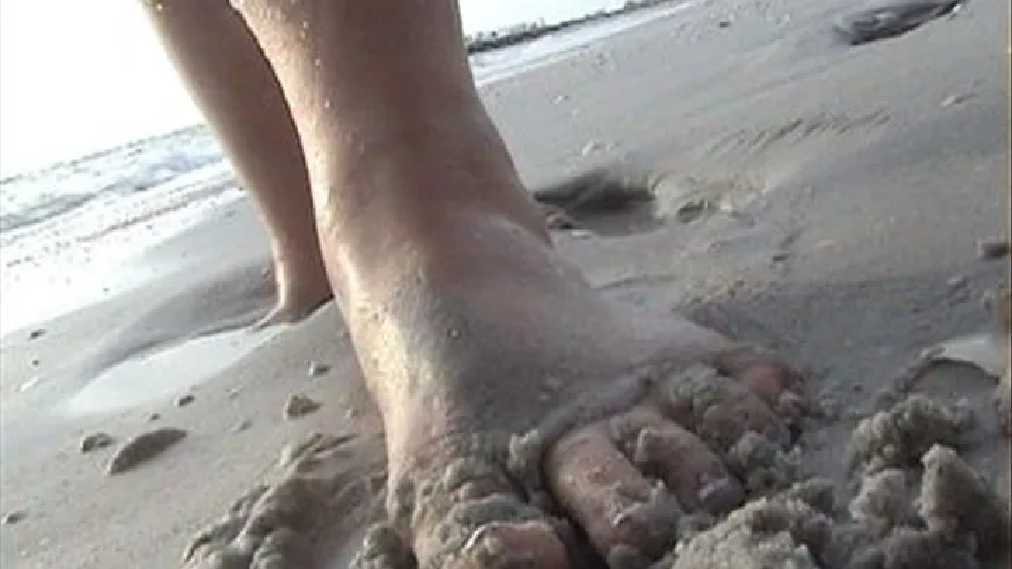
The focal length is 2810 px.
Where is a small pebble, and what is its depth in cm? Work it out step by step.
Pixel: (144, 448)
Opposite edges: (106, 468), (182, 429)
Span in the image = √((182 − 106)² + (468 − 429)²) = 85 px
True span ≈ 2.5 cm
Depth = focal length × true span ÷ span in the image = 2810 × 2.5 ÷ 85 = 82.6 cm
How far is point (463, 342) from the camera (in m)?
0.655
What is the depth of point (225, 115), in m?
0.928
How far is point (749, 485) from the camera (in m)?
0.591
